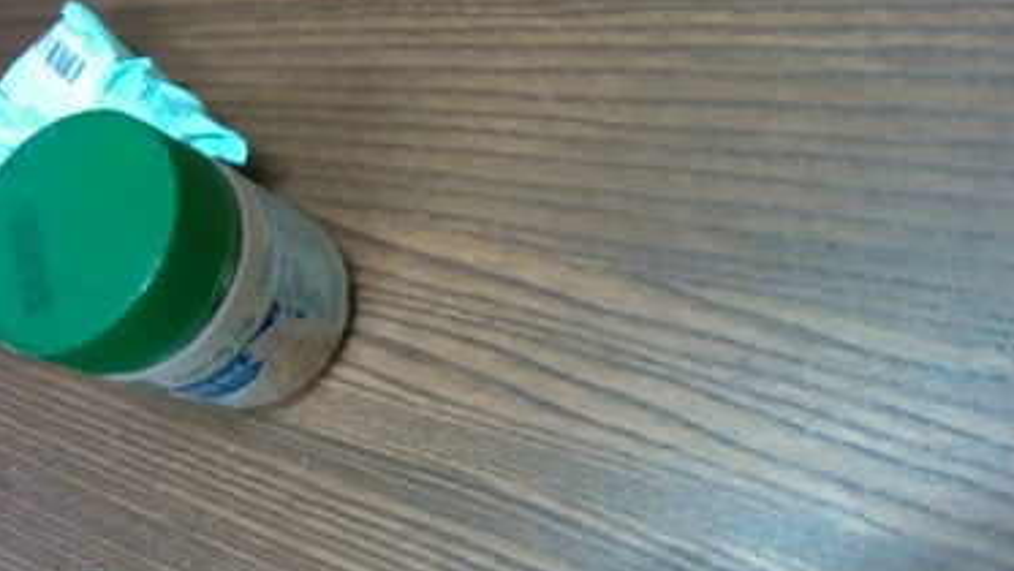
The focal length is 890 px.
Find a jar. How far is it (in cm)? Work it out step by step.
Location: (153, 278)
Opposite edges: (107, 375), (214, 161)
Size in pixels = √((214 − 107)² + (375 − 161)²) = 239 px
Actual size ≈ 6.1 cm
Depth = focal length × actual size / size in pixels = 890 × 6.1 / 239 = 22.7 cm
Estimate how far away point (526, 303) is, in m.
0.273
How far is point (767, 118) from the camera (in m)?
0.269
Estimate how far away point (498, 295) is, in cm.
27.7
